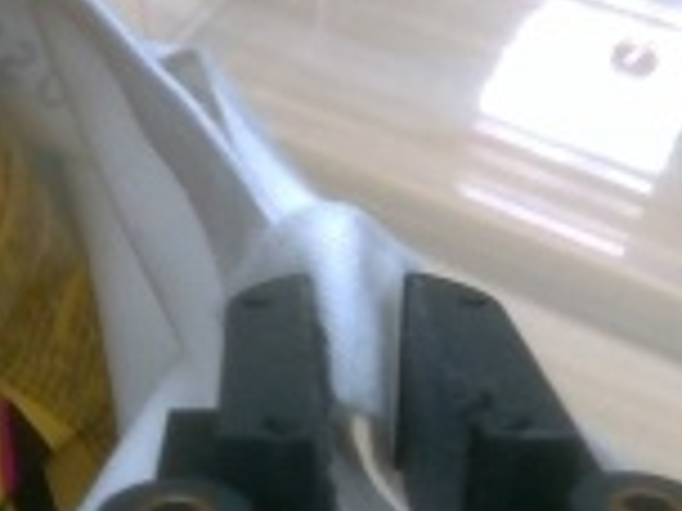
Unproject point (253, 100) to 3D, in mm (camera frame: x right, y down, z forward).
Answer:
(-27, -46, 291)

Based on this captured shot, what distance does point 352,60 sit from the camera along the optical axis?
0.995 feet

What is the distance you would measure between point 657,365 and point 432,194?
73 mm

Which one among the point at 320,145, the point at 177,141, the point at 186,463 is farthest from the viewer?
the point at 320,145

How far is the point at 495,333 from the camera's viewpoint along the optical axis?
92 mm

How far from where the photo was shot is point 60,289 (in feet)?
0.589

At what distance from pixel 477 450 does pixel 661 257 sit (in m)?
0.198

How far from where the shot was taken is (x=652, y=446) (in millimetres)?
226

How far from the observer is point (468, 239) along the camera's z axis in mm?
261

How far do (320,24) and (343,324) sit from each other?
0.203m

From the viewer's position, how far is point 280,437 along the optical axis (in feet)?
0.248

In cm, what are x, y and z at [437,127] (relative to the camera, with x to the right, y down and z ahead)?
(2.7, -3.7, 28.6)

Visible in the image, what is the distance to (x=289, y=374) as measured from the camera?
0.086 meters

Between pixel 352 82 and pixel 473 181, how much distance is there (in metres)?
0.051

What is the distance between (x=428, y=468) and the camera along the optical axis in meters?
0.089

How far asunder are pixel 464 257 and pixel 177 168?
112mm

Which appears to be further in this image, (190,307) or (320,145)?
(320,145)

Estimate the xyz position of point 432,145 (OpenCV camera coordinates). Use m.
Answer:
(0.025, -0.031, 0.282)

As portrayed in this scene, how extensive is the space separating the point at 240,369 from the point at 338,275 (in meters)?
0.031

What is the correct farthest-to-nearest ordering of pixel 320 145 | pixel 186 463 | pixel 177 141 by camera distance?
pixel 320 145, pixel 177 141, pixel 186 463

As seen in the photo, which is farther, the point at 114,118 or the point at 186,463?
the point at 114,118

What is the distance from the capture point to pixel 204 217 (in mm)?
162
